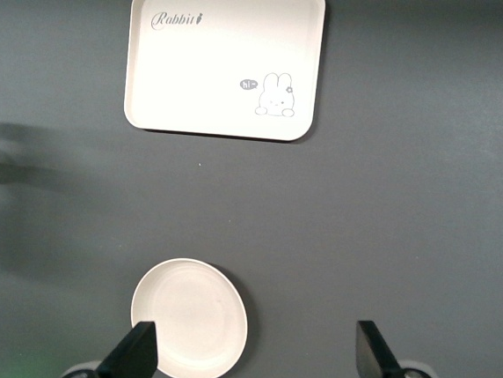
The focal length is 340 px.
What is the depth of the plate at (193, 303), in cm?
52.9
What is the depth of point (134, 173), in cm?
56.4
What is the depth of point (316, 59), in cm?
48.6
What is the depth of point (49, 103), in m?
0.590
